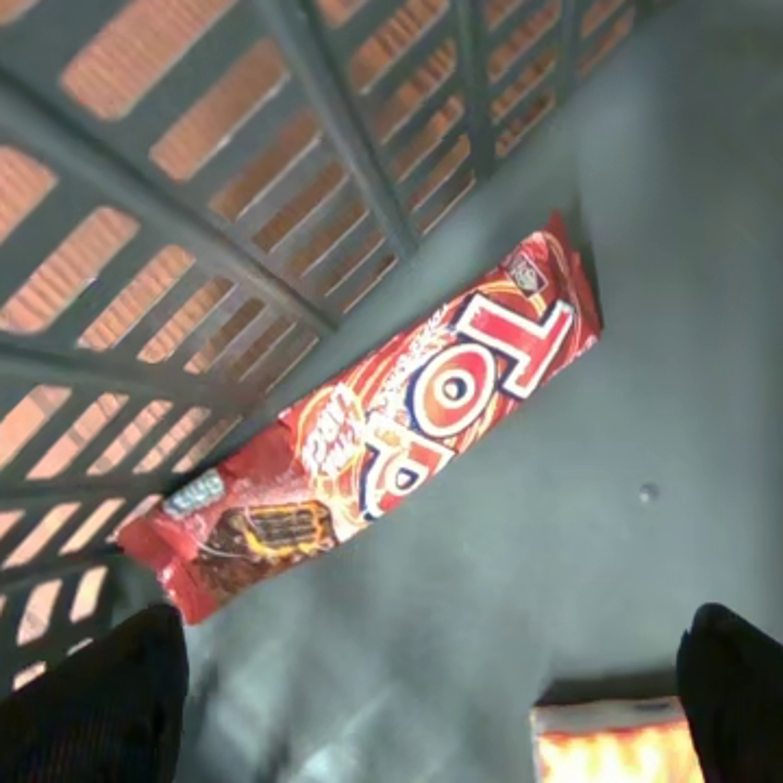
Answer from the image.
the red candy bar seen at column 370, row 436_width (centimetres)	4.4
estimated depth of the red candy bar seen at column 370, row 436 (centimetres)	23.0
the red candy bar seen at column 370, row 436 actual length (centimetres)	17.2
